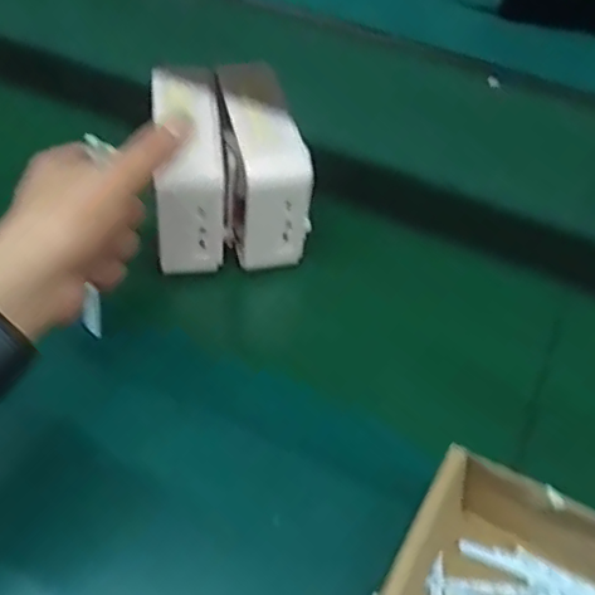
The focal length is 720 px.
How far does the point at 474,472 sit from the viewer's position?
350 millimetres

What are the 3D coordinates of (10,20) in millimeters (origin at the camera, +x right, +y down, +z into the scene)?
(-418, -404, 1022)

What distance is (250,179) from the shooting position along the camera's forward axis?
443mm

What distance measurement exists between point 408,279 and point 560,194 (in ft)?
0.675

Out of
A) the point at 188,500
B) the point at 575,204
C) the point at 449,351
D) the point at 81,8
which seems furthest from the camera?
the point at 81,8

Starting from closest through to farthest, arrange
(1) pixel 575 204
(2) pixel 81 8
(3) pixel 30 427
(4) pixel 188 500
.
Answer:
(3) pixel 30 427 → (4) pixel 188 500 → (1) pixel 575 204 → (2) pixel 81 8

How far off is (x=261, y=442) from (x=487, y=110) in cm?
38.5

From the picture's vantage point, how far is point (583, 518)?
34.6 cm

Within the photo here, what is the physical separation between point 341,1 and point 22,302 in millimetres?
683

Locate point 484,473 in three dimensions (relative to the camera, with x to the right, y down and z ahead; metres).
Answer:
(0.089, 0.084, 0.349)

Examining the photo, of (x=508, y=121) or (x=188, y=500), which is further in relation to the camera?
(x=508, y=121)

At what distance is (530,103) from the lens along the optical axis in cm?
65.9

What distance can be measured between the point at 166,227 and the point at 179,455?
0.503 ft

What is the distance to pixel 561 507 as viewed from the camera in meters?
0.341

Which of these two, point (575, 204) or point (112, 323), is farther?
point (575, 204)

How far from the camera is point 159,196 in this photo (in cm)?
43.7

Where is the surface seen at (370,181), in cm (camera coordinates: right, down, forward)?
(5.4, -8.6, 53.9)

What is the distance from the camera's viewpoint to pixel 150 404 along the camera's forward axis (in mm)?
473

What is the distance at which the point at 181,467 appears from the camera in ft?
1.571

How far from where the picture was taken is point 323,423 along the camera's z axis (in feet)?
1.695

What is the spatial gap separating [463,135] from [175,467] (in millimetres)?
418

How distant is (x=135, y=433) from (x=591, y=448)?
30.0 centimetres

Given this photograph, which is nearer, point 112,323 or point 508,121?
point 112,323
